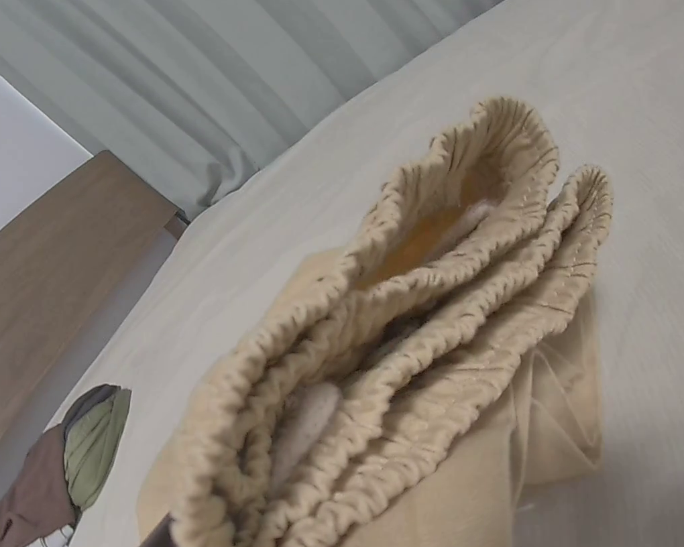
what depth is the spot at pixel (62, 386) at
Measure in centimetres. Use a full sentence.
The distance between the lens and the spot at pixel (62, 386) is 71.8cm.

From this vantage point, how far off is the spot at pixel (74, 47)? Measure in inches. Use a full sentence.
The spot at pixel (74, 47) lies at roughly 32.3in from the camera.

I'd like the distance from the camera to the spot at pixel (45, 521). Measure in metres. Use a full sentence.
The camera is separated from the spot at pixel (45, 521) by 0.254m.

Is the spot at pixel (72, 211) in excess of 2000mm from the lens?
No

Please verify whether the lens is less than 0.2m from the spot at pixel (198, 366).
No

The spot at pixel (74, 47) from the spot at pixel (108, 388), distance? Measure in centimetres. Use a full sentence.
In the real scene, the spot at pixel (74, 47) and the spot at pixel (108, 388) are separated by 115.2cm, point to point.

